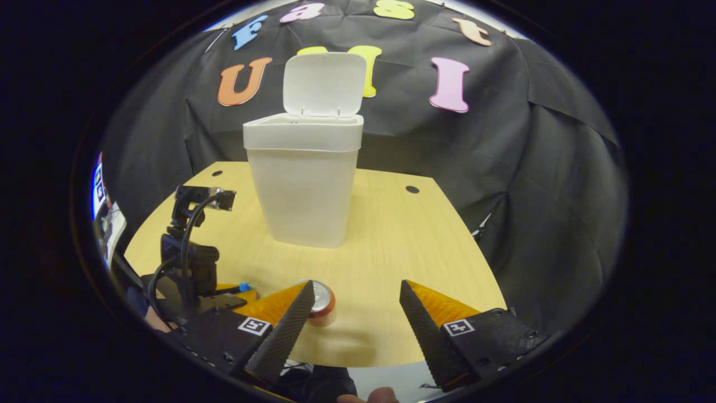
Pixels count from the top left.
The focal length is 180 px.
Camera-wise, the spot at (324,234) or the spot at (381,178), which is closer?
the spot at (324,234)
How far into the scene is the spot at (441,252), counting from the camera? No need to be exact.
about 16 in
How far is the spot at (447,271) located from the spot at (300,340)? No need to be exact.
about 13 in
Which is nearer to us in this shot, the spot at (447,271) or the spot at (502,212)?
the spot at (447,271)
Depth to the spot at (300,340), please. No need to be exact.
about 9 in
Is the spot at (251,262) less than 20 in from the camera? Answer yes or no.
yes
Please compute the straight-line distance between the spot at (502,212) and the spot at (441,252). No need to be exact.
about 26 in
